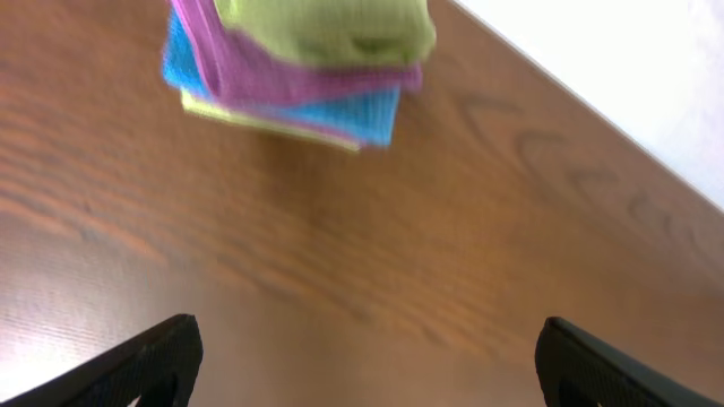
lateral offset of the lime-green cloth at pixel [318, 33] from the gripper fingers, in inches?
1.0 in left
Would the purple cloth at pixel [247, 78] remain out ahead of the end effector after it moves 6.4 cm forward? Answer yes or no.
yes
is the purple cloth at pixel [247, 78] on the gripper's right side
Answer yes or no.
no
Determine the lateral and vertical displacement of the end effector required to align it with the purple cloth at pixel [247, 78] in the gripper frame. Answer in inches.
2.6 in left, then 1.8 in up
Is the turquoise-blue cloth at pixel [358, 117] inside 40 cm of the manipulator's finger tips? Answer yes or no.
yes
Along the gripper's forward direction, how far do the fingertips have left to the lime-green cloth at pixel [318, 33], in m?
0.151 m
